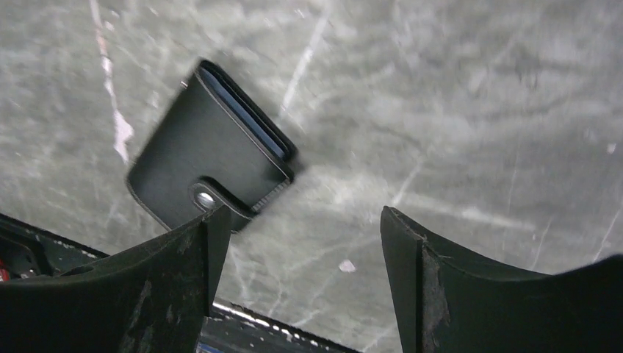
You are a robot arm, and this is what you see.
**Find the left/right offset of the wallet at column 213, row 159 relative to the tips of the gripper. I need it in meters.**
Left by 0.053 m.

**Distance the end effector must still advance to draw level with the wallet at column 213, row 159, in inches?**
Roughly 1.5 in.

